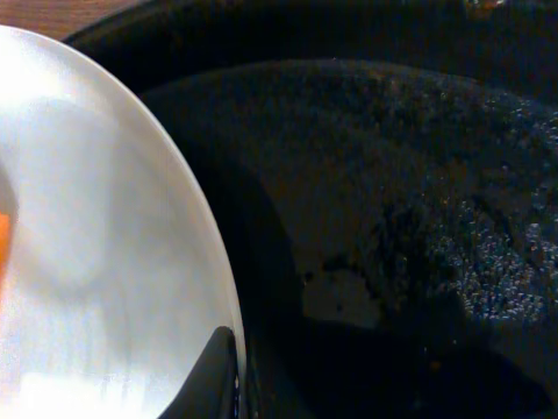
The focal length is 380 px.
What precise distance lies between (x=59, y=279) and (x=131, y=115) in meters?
0.061

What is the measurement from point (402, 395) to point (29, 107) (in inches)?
5.77

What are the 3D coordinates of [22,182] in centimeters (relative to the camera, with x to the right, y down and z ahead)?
(-9.4, -1.0, 12.9)

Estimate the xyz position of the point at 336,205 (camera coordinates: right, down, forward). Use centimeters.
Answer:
(1.5, -0.1, 10.2)

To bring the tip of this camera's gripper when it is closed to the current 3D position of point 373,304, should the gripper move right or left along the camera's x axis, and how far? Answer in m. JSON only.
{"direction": "right", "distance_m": 0.034}

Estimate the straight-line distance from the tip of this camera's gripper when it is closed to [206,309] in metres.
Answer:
0.018

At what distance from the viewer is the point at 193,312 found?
0.109 meters

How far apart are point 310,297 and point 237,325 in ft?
0.070

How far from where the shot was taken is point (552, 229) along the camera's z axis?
8.8 cm

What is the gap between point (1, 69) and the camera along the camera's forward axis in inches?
4.83

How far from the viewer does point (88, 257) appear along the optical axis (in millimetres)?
120

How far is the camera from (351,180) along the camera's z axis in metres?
0.102

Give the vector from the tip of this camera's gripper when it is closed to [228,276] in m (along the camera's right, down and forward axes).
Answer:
(-0.004, -0.015, 0.013)

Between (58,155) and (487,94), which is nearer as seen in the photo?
(487,94)

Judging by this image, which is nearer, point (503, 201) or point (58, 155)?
point (503, 201)

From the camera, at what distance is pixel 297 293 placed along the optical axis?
103mm

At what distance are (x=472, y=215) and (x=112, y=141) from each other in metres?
0.106

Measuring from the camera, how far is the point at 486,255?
0.092 meters

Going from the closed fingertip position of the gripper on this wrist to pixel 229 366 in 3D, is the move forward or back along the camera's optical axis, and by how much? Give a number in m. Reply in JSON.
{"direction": "back", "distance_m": 0.021}

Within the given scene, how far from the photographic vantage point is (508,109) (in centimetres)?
9.3

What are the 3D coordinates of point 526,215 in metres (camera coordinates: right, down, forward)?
(0.055, 0.001, 0.090)

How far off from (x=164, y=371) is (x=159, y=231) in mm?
42

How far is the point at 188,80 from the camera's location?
119 mm

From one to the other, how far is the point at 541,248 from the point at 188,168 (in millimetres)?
91
